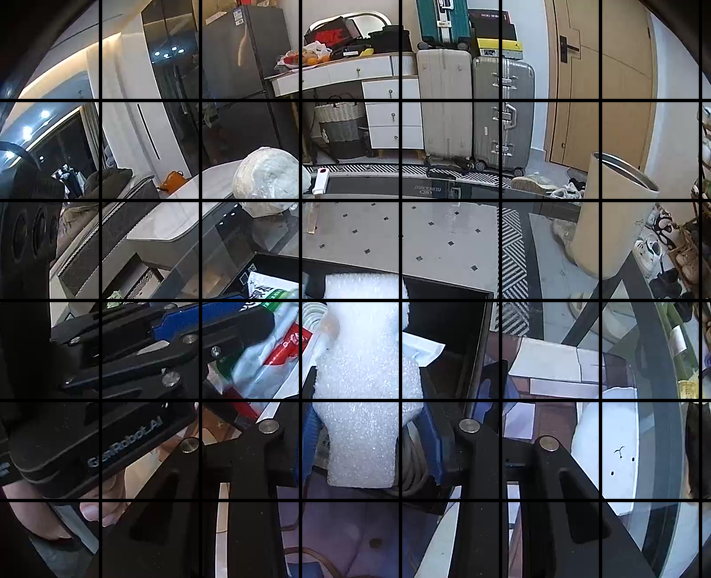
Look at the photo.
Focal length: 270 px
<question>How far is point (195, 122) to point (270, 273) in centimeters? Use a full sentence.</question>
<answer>In the real scene, point (195, 122) and point (270, 273) are separated by 266.6 centimetres, point to point.</answer>
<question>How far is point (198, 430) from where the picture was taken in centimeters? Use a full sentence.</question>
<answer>Along the camera's viewing axis, point (198, 430) is 18.2 centimetres out.</answer>
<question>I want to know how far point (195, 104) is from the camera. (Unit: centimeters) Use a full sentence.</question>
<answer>From the viewpoint of this photo, point (195, 104) is 150.3 centimetres away.</answer>
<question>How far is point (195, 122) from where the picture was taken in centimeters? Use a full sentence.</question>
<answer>In camera coordinates, point (195, 122) has a depth of 166.3 centimetres.</answer>
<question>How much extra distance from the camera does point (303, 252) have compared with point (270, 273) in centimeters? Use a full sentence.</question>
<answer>How much farther point (303, 252) is than point (270, 273) from the camera: 11.5 centimetres.</answer>
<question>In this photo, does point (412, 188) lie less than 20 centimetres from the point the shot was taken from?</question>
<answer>No.</answer>
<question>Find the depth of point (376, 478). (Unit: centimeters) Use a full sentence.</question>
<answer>The estimated depth of point (376, 478) from the camera is 7.4 centimetres.</answer>
